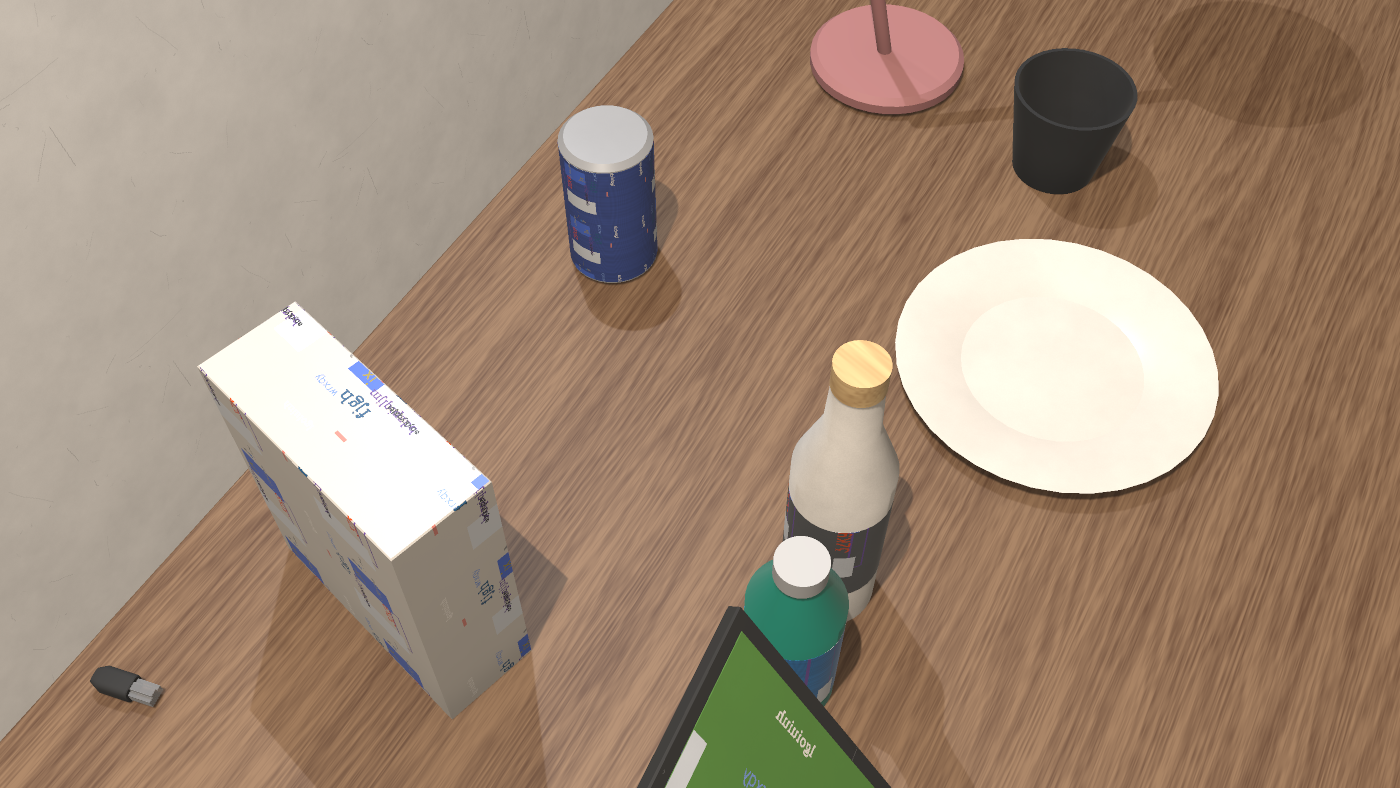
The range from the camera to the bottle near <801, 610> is 69.9 cm.
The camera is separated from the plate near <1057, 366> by 94.5 cm.
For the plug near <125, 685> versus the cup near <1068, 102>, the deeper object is the cup.
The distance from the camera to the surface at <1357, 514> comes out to 87.9 cm.
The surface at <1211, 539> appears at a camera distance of 86.8 cm.
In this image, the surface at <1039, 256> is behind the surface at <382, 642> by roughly 18.3 cm.
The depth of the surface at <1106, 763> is 78.0 cm.
